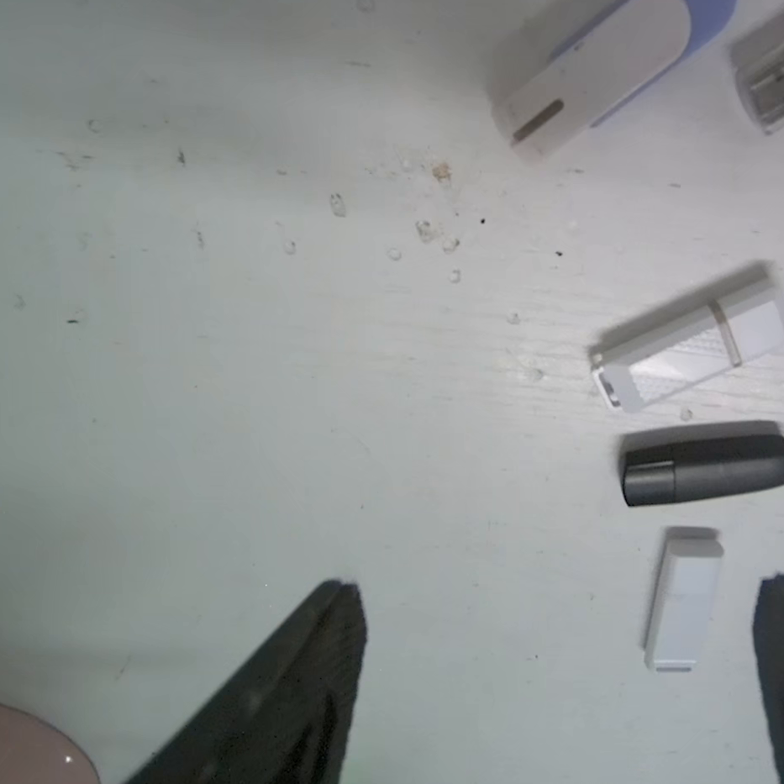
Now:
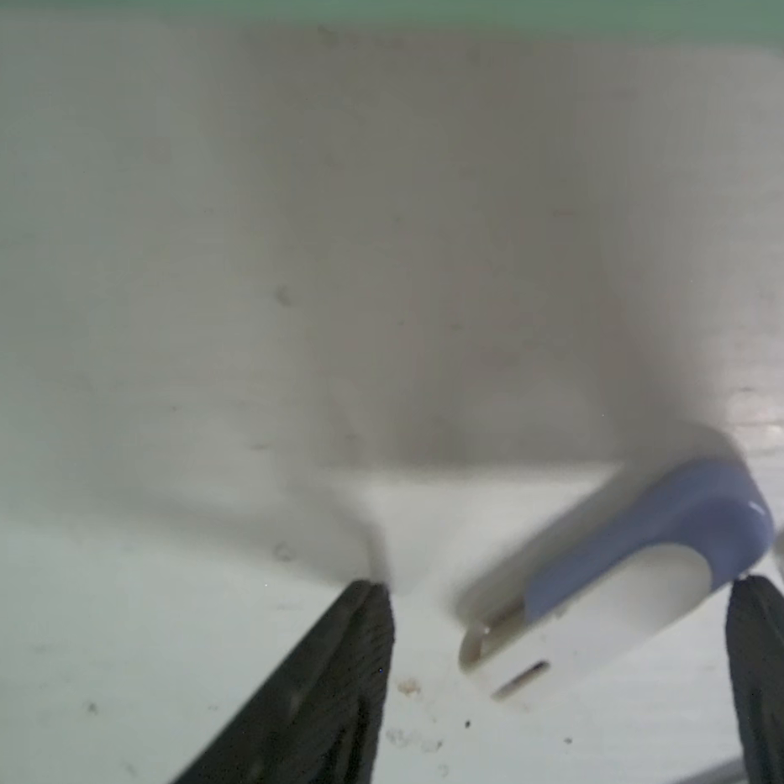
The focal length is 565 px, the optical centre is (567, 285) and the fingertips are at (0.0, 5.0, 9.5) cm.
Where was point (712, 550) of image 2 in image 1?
[692, 0]
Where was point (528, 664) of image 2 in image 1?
[546, 102]
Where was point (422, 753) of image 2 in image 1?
[442, 253]
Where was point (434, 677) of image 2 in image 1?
[463, 160]
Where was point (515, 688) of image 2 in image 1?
[533, 128]
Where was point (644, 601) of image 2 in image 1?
[642, 44]
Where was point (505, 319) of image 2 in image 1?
out of view
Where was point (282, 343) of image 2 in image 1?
out of view
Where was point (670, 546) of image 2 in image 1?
out of view
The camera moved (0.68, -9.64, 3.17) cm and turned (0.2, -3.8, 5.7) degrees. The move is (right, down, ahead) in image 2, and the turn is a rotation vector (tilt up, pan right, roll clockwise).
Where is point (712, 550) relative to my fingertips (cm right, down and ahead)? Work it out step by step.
Same point in image 1: (692, 0)
Lens distortion: small
Without the rotation = (692, 0) rotated by (-0.2, 3.8, -5.7) degrees = (702, -15)
Shift in y = -15 - 550 = -565 px
Pixels from centre = -15 - 285 = -300 px
Depth = (focal length * move down - pixels from centre * move ahead) / shift = (565 * (-9.64) - (-300) * 3.17) / (-565) = (-5446.6 - (-951)) / (-565) = -4495.6 / (-565) = 8.0 cm
Right of the camera ≈ 2.0 cm
Down from the camera ≈ 3.5 cm
From the fingertips = (right, down, depth) - fingertips = (2.0, 3.5, 8.0) - (0.0, 5.0, 9.5) = (2.0, -1.5, -1.5) cm
Would the fingertips close on that exact spot? no
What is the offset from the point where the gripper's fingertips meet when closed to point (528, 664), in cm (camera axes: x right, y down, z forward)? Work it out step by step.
Same point in image 1: (546, 102)
Lens distortion: small
Without the rotation = (546, 102) rotated by (-0.2, 3.8, -5.7) degrees = (565, 106)
Shift in y = 106 - 664 = -558 px
Pixels from centre = 106 - 285 = -179 px
Depth = (focal length * move down - pixels from centre * move ahead) / shift = (565 * (-9.64) - (-179) * 3.17) / (-558) = (-5446.6 - (-567.43)) / (-558) = -4879.17 / (-558) = 8.7 cm
Right of the camera ≈ -0.6 cm
Down from the camera ≈ 5.5 cm
From the fingertips = (right, down, depth) - fingertips = (-0.6, 5.5, 8.7) - (0.0, 5.0, 9.5) = (-0.6, 0.5, -0.8) cm
Would the fingertips close on that exact spot? yes
